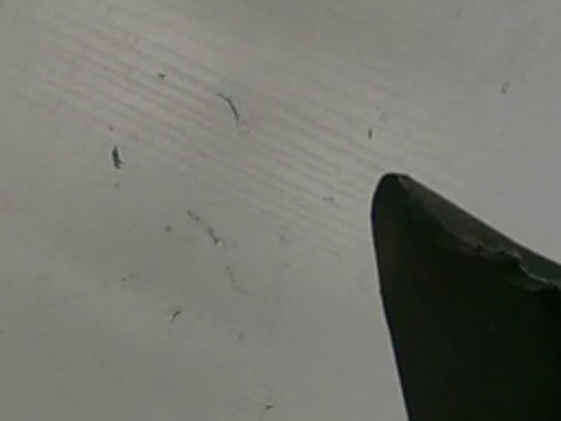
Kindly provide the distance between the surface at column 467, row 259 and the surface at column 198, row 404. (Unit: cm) Roughly 24.7 centimetres.
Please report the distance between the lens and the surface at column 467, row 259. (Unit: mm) 109 millimetres or so.
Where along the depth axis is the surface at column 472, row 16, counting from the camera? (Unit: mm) Approximately 283 millimetres.
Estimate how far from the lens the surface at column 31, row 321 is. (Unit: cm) Estimated at 33.0 centimetres.
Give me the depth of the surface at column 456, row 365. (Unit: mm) Estimated at 114 millimetres.
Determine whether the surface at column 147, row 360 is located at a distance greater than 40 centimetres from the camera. no
